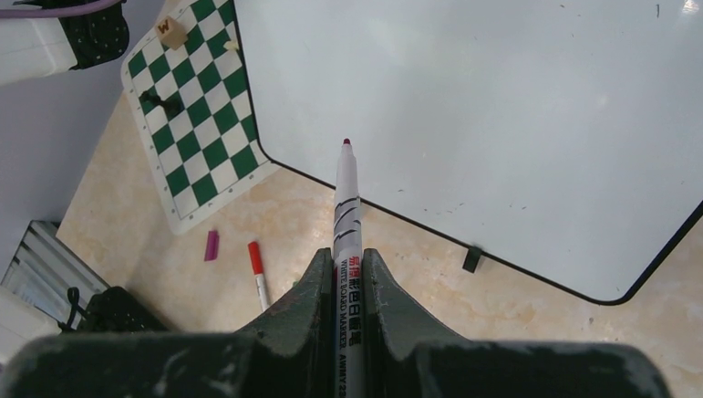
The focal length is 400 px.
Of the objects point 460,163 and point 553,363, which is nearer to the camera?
point 553,363

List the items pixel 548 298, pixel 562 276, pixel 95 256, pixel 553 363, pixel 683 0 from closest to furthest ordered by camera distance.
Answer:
1. pixel 553 363
2. pixel 683 0
3. pixel 562 276
4. pixel 548 298
5. pixel 95 256

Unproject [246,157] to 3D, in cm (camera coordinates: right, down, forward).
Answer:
(-14.1, -5.6, 53.5)

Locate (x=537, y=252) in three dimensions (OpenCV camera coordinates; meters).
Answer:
(0.167, 0.048, 0.348)

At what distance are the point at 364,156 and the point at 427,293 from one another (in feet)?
0.54

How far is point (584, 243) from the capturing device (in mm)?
315

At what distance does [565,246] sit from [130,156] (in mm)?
611

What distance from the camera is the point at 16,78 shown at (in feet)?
1.15

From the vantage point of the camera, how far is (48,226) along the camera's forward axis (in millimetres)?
692

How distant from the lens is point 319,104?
0.39 m

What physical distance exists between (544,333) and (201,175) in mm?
471

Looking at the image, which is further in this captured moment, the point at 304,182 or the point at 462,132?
the point at 304,182

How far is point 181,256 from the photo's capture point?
0.56 meters

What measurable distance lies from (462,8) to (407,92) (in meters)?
0.08

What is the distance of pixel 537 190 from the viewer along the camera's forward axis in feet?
1.02

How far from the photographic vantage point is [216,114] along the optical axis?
56.4 centimetres

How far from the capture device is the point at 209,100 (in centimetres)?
57.3

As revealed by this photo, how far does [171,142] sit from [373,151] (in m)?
0.35

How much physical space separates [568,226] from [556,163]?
0.06 meters

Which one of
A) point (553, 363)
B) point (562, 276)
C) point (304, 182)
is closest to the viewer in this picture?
point (553, 363)

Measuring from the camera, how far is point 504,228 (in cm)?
35.3

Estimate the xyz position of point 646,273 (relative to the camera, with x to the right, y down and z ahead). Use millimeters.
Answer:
(232, 58, 299)

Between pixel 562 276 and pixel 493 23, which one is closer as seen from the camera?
pixel 493 23
